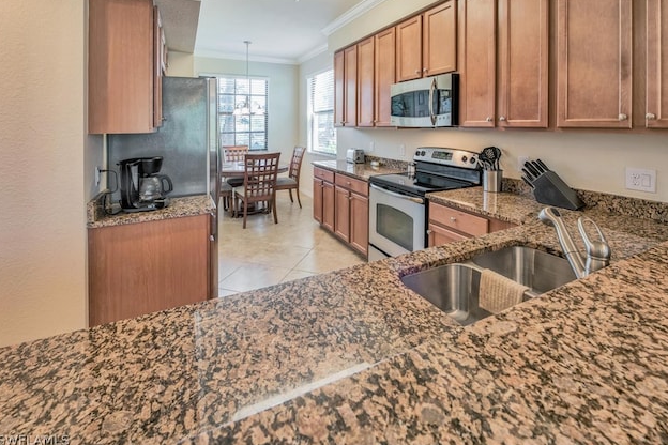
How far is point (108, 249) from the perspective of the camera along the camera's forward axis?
2018mm

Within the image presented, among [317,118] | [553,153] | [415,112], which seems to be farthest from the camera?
[317,118]

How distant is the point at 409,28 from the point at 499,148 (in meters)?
1.40

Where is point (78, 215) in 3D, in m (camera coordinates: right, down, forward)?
(-1.27, -0.03, 1.82)

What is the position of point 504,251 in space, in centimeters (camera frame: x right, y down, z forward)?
(68, 12, 145)

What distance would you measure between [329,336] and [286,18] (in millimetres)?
5041

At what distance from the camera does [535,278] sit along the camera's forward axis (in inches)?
57.9

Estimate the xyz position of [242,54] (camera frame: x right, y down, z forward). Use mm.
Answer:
(-1776, -3275, 7060)

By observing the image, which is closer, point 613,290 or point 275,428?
point 275,428

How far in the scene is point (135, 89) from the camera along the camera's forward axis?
2.07 meters

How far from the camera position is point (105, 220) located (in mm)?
2000

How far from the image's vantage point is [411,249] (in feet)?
9.62

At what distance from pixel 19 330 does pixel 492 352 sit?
2013 millimetres

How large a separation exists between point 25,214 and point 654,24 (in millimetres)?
2924

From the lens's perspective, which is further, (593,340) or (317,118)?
(317,118)

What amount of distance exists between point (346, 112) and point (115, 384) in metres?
4.28

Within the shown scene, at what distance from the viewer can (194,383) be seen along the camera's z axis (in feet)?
2.08

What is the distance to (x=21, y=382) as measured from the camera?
0.64m

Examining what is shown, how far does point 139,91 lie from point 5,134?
719 mm

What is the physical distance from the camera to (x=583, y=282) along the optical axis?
2.96 ft

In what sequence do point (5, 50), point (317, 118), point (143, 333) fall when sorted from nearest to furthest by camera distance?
point (143, 333), point (5, 50), point (317, 118)

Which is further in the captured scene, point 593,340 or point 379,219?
point 379,219

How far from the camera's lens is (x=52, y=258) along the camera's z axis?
68.6 inches
